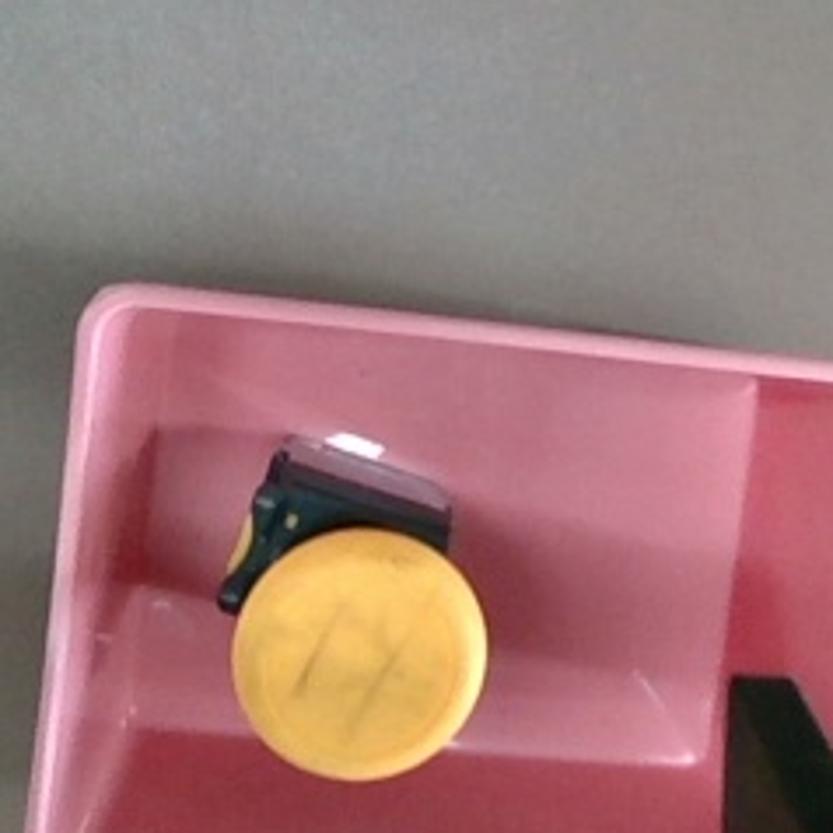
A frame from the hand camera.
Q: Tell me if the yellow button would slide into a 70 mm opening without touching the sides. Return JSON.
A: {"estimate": true}
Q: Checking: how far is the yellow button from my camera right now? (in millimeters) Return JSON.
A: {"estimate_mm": 203}
